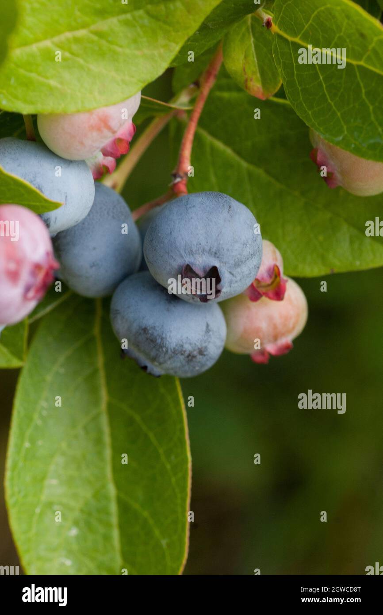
Physically, the pale pink unripe berry located at (91,132) is about 11 millimeters in length.
The real width of the blueberry located at (204,247) is roughly 15 millimeters.
The red stem located at (187,138) has a depth from the camera of 135 millimeters.
As far as I can tell, the blueberry located at (204,247) is 121 millimeters from the camera.
As far as I can tell, the pale pink unripe berry located at (91,132) is 115 millimeters from the camera.
